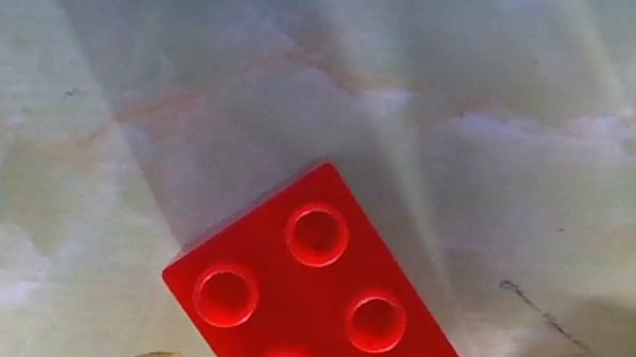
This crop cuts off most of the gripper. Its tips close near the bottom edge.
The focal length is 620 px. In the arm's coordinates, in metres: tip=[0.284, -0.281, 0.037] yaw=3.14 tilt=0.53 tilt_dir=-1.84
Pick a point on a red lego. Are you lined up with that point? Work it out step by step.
Red lego: at (357, 351)
Spot straight below the gripper: (371, 346)
Gap right in the picture ≈ -0.002 m
Gap up in the picture ≈ -0.001 m
Picture right, in the arm's axes = (cos(yaw), sin(yaw)) = (cos(3.14), sin(3.14)) = (-1.000, 0.002)
Picture up, in the arm's axes = (-sin(yaw), cos(yaw)) = (-0.002, -1.000)
Move = gap right × picture right + gap up × picture up = -0.002 × (-1.000, 0.002) + (-0.001) × (-0.002, -1.000) = (0.002, 0.001) m
New position = tip + move = (0.284, -0.281) + (0.002, 0.001) = (0.286, -0.280) m
Distance to move = √(0.002² + 0.001²) = 0.002 m
Lined up (within 0.02 m)? 0.002 < 0.02, so yes
